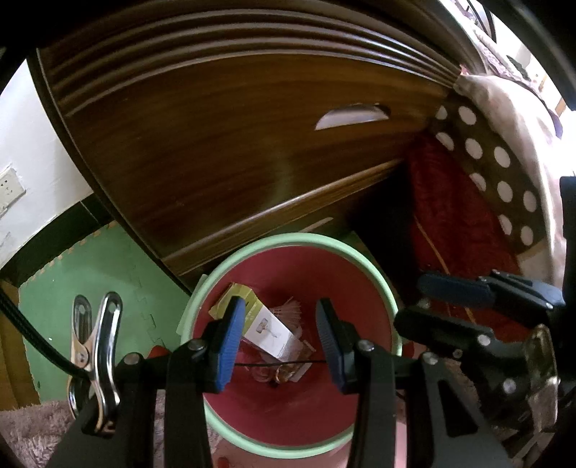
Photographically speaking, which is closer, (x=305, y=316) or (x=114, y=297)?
(x=114, y=297)

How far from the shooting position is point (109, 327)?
0.227 ft

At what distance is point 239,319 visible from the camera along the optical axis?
106 millimetres

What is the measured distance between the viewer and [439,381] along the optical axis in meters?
0.053

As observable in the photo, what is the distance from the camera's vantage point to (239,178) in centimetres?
16.0

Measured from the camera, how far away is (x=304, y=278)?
0.354 meters

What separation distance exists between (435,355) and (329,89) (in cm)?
16.1

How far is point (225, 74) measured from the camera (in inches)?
3.09

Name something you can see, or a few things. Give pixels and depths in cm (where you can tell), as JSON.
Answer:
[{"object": "fluffy rug", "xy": [29, 425]}, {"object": "dark wooden nightstand", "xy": [216, 144], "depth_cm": 11.9}, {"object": "thin black thread", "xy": [282, 363]}, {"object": "yellow-and-white box", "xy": [274, 338]}]

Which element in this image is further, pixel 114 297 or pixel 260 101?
pixel 260 101

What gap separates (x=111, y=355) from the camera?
0.200 feet

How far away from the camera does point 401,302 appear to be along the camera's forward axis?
20.08 inches

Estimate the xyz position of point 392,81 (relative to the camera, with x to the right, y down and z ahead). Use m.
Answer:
(0.097, -0.141, 0.131)

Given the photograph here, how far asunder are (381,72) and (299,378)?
0.478m

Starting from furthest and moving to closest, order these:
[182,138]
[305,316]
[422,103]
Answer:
1. [305,316]
2. [422,103]
3. [182,138]

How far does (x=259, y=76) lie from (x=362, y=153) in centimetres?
17.5

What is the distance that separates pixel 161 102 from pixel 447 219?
41.4 cm

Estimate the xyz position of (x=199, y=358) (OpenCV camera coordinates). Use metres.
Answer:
(-0.030, 0.042, 0.072)
